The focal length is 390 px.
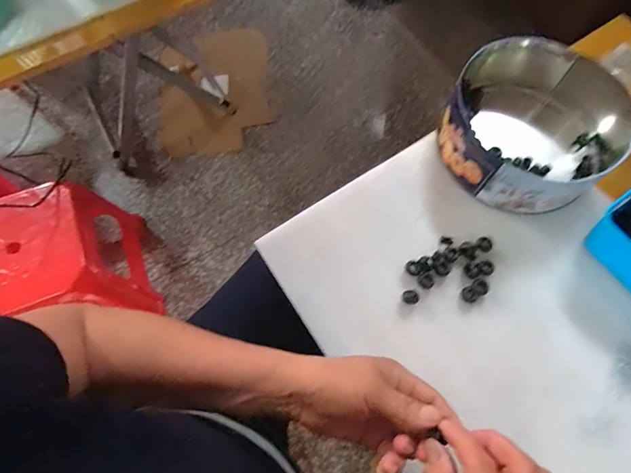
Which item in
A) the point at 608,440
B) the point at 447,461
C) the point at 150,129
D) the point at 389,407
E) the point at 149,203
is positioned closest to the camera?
the point at 447,461

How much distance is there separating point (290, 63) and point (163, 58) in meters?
0.491

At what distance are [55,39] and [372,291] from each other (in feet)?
2.147

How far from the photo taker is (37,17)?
0.683m

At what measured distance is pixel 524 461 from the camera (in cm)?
24.9

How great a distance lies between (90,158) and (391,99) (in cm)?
91.9

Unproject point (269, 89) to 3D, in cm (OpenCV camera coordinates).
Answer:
(-14.6, -46.9, 123.4)

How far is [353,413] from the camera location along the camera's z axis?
0.297 m

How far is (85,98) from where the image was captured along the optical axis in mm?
1324

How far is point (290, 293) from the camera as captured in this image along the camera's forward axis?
16.52 inches

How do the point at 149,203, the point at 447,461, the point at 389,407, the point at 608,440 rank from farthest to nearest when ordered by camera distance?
the point at 149,203 > the point at 608,440 > the point at 389,407 > the point at 447,461

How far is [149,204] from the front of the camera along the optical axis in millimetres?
1093

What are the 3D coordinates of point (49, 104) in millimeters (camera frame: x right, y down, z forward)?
(-864, -428, 1255)

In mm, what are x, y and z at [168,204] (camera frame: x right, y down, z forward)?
(-417, -91, 1098)

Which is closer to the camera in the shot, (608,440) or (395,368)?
(395,368)

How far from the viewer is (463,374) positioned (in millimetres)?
395

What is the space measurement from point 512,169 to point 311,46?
1.073 meters

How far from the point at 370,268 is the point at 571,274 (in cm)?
21.7

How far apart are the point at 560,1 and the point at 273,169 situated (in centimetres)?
88.6

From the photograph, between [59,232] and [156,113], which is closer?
[59,232]

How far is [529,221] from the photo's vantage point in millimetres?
447

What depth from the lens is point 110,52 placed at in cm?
119.9

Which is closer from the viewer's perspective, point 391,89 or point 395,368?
point 395,368
